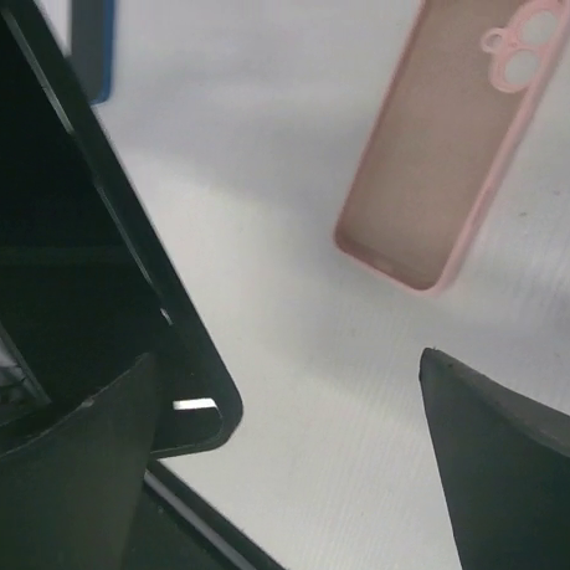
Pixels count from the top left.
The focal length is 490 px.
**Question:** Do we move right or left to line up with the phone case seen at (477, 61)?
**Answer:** right

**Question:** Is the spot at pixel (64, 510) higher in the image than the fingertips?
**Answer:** no

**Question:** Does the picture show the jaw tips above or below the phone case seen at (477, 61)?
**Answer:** below

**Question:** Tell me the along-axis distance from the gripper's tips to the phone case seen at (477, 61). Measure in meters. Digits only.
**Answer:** 0.161

